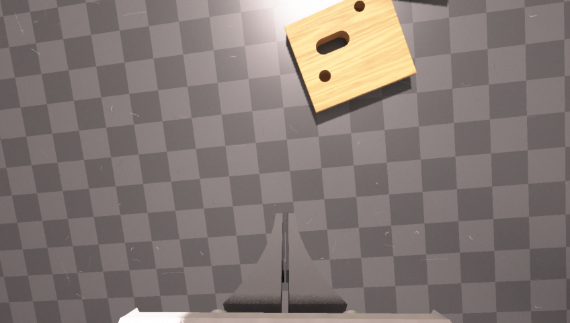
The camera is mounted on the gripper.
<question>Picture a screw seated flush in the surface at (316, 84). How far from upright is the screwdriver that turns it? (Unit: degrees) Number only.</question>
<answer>0</answer>
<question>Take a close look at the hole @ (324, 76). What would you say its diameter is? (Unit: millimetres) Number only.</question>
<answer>10</answer>
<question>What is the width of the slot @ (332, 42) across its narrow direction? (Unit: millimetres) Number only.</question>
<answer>14</answer>
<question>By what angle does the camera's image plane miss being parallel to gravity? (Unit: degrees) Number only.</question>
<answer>81</answer>
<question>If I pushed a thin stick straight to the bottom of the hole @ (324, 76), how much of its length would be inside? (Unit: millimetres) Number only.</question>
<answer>16</answer>
